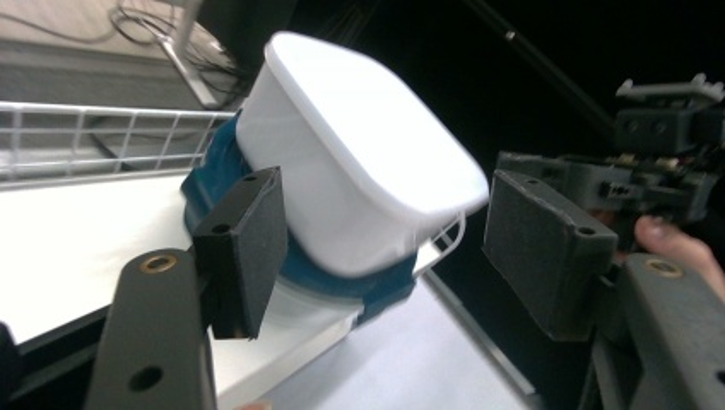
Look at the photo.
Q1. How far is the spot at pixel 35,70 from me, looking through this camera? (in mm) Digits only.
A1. 1085

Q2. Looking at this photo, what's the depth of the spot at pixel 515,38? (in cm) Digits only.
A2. 121.4

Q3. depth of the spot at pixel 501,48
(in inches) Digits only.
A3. 49.0

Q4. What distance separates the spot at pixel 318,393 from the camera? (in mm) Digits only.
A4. 437

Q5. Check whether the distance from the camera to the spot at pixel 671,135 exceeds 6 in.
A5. Yes.

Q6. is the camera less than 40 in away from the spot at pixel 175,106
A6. No.

